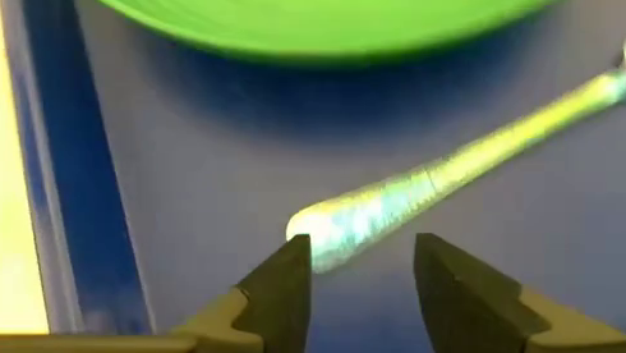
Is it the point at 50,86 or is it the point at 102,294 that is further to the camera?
the point at 50,86

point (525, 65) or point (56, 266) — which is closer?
point (56, 266)

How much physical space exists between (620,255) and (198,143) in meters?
0.150

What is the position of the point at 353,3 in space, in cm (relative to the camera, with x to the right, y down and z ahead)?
(1.6, -6.9, 16.5)

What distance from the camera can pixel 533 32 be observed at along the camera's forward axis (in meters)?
0.162

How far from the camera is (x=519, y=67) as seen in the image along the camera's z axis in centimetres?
15.7

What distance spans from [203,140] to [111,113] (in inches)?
1.59

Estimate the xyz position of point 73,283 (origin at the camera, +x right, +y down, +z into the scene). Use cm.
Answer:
(-7.1, 3.2, 12.4)

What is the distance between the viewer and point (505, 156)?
5.72 inches

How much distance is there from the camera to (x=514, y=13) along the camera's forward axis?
11.5 centimetres

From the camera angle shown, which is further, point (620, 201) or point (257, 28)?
point (257, 28)

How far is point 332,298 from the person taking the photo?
0.134 m

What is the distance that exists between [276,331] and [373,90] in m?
0.114

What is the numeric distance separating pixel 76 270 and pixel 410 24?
0.143 meters

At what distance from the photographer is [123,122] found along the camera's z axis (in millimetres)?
163

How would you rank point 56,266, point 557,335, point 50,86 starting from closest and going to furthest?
point 557,335 → point 56,266 → point 50,86

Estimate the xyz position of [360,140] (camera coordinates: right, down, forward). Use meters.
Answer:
(0.018, -0.013, 0.152)

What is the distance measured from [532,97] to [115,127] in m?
0.159

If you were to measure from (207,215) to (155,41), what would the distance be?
0.081 metres

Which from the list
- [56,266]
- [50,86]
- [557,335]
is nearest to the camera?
[557,335]

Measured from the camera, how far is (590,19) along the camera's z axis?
0.161 meters

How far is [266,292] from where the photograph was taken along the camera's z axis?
0.071 meters

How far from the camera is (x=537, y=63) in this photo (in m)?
0.157
